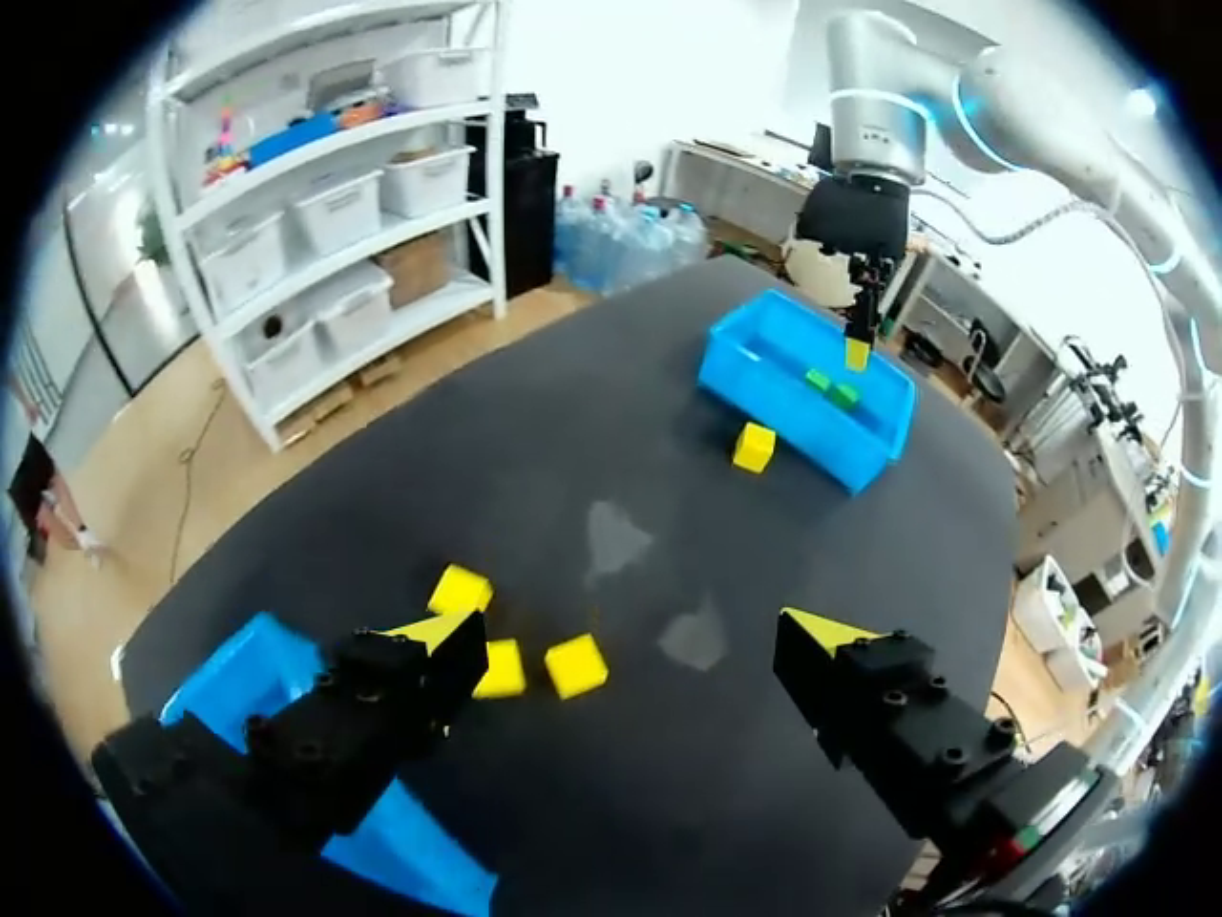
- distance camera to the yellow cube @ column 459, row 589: 10 in
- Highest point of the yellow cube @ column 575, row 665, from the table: 1 in
